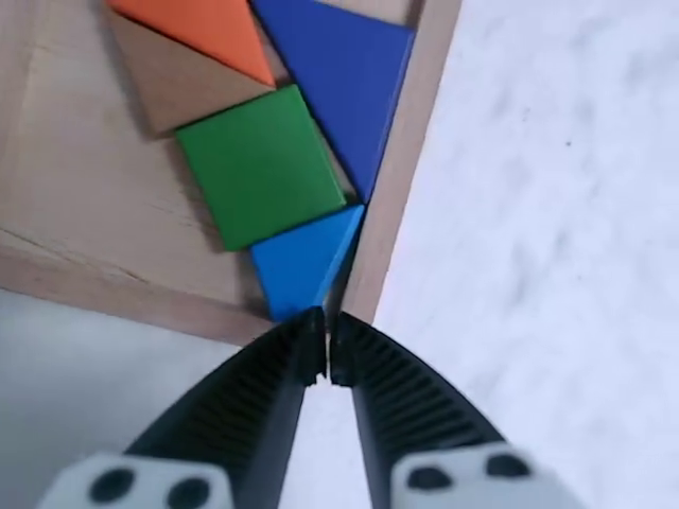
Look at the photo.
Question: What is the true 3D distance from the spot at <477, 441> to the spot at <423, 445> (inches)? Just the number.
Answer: 0.4

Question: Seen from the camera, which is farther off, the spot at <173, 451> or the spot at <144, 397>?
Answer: spot at <144, 397>

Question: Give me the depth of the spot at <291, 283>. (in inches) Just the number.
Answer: 5.4

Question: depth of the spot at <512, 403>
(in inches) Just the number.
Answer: 5.9

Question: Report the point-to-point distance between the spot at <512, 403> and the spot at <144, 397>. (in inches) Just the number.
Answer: 4.4

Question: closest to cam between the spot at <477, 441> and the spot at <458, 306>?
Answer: spot at <477, 441>

